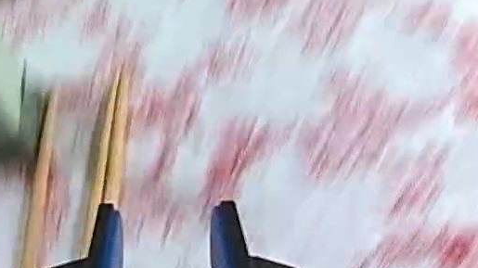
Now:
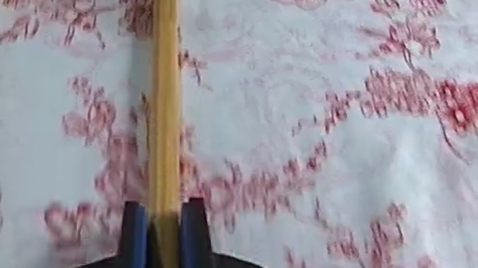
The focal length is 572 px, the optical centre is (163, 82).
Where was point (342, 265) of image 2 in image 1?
out of view
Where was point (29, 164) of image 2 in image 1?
out of view
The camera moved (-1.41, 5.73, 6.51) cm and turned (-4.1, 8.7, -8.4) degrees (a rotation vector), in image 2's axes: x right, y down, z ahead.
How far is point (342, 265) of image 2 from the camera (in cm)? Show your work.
Match in image 1: out of view, so can't triangulate
Depth ≈ 12.3 cm
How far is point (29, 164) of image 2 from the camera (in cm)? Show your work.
Match in image 1: out of view, so can't triangulate
Depth ≈ 14.3 cm
